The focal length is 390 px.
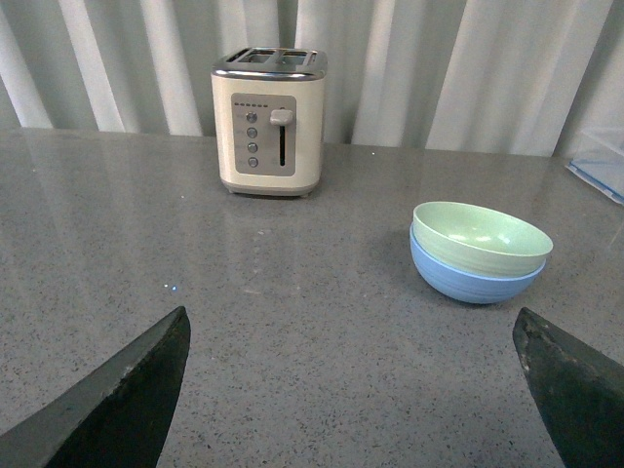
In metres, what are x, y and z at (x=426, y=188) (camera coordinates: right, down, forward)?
(0.188, -0.084, 0.637)

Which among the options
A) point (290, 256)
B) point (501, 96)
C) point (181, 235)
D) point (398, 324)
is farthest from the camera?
point (501, 96)

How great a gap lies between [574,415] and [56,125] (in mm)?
1008

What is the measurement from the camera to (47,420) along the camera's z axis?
62 mm

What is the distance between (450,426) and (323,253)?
23.6 centimetres

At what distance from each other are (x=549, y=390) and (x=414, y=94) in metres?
0.754

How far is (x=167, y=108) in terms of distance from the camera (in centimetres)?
78.5

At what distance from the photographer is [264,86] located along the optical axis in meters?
0.481

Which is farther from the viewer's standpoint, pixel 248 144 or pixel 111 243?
pixel 248 144

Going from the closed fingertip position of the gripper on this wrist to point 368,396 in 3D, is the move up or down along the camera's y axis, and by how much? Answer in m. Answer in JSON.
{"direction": "down", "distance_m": 0.099}

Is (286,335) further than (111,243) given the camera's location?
No

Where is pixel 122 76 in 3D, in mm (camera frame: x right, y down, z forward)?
(-371, -320, 756)

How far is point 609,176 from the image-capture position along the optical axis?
2.054ft

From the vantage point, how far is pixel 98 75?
0.744 meters

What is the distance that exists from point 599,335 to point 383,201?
318 mm

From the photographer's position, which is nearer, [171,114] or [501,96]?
[501,96]

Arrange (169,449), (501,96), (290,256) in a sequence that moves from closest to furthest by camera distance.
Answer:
(169,449) < (290,256) < (501,96)

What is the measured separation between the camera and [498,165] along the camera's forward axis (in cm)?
74.3

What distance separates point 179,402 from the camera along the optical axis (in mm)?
288

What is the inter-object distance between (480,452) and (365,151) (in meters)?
0.615

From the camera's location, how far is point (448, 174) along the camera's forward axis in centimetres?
69.6

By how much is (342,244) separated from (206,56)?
499 millimetres

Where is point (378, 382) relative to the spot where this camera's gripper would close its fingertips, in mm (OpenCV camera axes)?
(44, 92, 206)

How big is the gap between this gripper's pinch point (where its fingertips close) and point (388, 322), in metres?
0.278

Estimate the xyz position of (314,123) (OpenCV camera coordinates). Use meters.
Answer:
(0.004, -0.154, 0.516)

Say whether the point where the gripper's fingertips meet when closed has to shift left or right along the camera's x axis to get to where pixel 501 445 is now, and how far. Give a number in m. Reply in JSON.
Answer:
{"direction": "right", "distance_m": 0.122}

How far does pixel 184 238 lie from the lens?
48.4 centimetres
